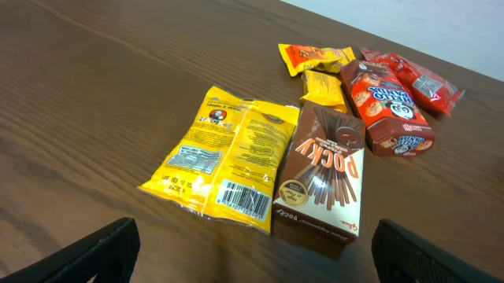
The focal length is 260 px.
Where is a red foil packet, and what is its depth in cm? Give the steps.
Pixel: (436, 94)
Edge pixels: (360, 48), (454, 106)
Size in the image = sqrt((454 - 360)**2 + (106 - 48)**2) = 110 px
Actual size ~ 16.0 cm
Distance from the camera = focal length * actual size / size in the image = 260 * 16.0 / 110 = 37.8 cm
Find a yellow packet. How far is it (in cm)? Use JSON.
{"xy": [214, 176], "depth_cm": 21.5}
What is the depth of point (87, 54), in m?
0.338
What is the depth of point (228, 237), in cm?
21.4
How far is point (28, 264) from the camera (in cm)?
17.9
